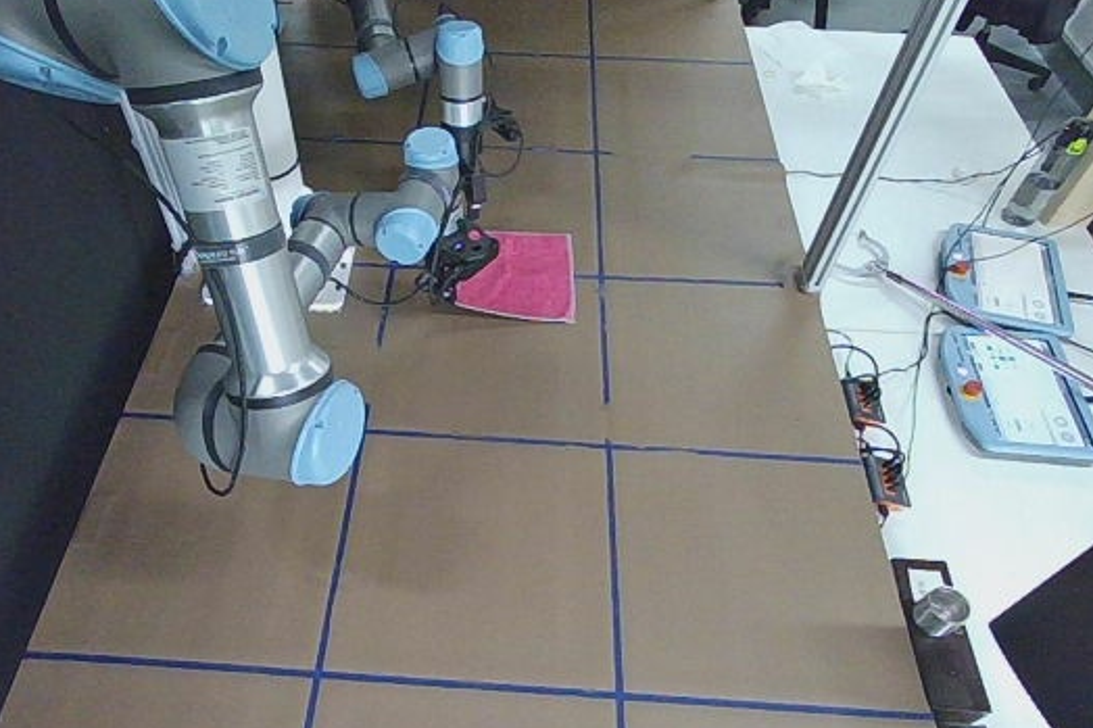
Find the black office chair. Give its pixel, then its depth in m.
(1025, 11), 2.991 m
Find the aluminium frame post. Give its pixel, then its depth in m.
(948, 5), 1.015 m
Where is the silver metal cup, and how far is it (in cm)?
(943, 610), 108.7 cm
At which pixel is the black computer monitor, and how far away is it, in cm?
(1073, 635), 87.9 cm
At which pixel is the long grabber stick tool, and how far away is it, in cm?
(883, 263), 162.1 cm
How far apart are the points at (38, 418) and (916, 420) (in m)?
1.485
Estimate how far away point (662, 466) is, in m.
1.216
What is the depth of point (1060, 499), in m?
1.302
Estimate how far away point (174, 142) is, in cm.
66.3
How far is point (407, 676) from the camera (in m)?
1.019
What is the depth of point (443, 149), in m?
1.077
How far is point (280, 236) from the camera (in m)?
0.731
